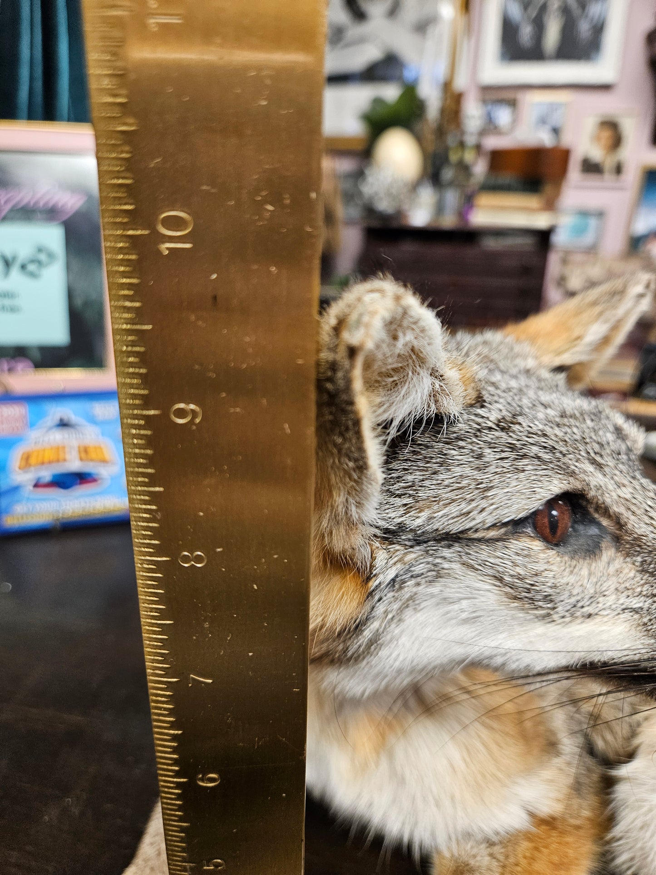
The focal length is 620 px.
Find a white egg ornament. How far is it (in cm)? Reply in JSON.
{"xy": [399, 154], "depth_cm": 151.7}
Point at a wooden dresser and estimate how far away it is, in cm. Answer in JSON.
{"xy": [464, 268], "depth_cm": 142.8}
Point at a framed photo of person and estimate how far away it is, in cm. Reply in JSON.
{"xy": [605, 148], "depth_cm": 158.2}
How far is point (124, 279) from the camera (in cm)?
40.7
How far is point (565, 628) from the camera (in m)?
0.506
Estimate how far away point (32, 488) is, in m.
0.802
